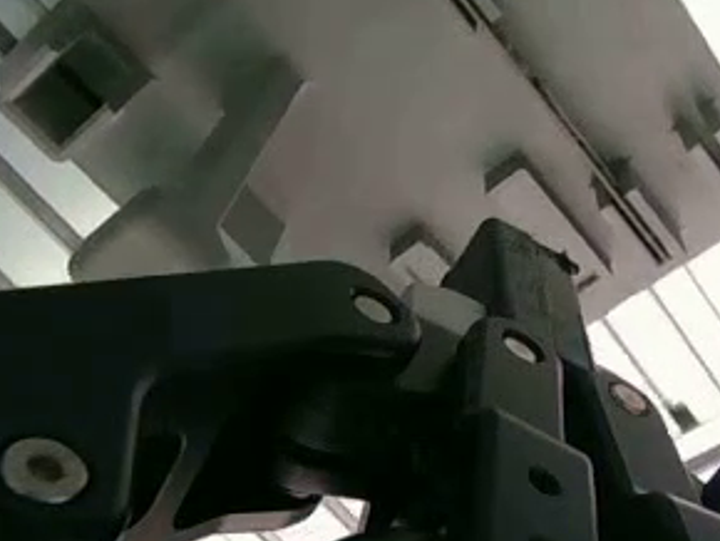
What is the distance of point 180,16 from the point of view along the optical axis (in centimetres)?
34.9

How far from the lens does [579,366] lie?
0.130 m

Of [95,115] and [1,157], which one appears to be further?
[1,157]

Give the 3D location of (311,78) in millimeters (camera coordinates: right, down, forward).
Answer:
(-16, -67, 352)

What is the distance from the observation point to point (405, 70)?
1.136 feet

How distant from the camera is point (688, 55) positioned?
1.093 feet

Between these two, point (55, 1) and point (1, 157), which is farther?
point (1, 157)

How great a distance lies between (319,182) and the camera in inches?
14.59

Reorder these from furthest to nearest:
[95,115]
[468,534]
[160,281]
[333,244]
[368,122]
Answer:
[333,244] > [368,122] > [95,115] > [160,281] > [468,534]

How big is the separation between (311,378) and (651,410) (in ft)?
0.155

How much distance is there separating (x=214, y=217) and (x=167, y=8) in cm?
12.6

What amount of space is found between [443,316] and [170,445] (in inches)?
1.78

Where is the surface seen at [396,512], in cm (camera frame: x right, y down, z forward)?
(0.4, 2.8, 11.3)

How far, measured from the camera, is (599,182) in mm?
350

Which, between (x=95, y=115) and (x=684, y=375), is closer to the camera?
(x=95, y=115)

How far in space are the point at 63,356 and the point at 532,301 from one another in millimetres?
76

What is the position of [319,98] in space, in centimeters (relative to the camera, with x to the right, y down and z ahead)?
(-1.4, -6.1, 35.6)

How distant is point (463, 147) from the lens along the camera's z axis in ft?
1.171

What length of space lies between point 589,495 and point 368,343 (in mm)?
31

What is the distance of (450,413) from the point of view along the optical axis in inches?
4.33

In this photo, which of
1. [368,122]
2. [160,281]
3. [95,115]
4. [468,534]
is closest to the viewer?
[468,534]

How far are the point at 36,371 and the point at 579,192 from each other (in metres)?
0.297

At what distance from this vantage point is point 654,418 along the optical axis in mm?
125
